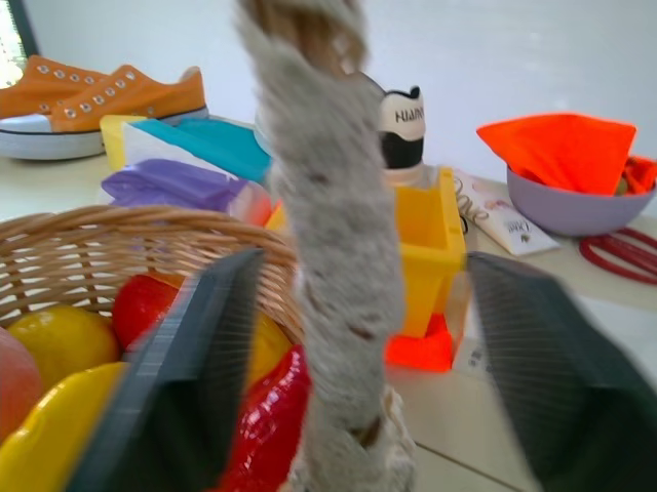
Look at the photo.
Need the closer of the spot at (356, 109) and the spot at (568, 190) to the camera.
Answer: the spot at (356, 109)
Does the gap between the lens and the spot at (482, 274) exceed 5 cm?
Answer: yes
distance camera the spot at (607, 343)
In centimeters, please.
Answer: approximately 6.4 cm
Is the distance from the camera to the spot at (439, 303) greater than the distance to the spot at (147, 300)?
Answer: yes
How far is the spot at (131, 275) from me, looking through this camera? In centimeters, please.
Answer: approximately 21.9 cm
